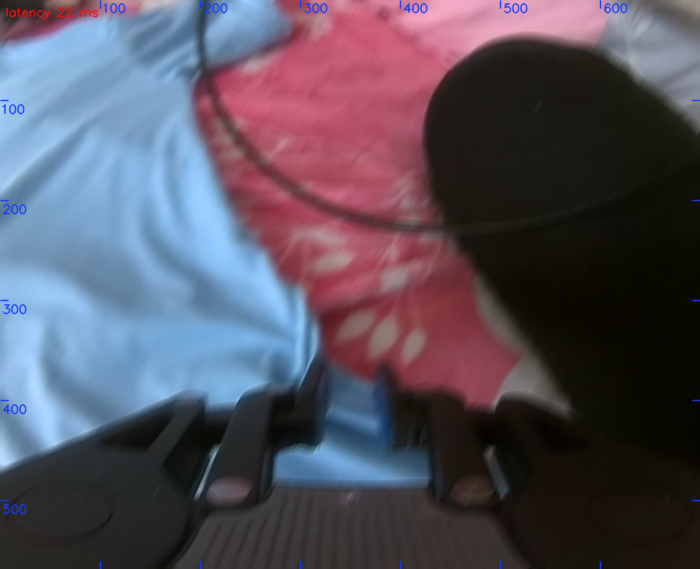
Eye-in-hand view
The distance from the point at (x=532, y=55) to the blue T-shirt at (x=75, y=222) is 25.2 cm.
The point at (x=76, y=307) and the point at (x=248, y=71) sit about 20.2 cm from each other.
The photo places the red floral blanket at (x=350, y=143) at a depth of 24.4 cm.
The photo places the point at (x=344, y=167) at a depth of 23.2 cm.
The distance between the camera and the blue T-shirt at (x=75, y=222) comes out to 16.9 cm.
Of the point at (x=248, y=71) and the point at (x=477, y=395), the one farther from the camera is the point at (x=248, y=71).
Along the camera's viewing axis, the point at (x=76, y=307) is 14.9 cm out.
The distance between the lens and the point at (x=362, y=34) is 31.6 cm.
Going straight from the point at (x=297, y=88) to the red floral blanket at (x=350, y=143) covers 6.3 cm.
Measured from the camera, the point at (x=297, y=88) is 26.1 cm away.
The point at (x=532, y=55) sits 18.1 cm from the camera.
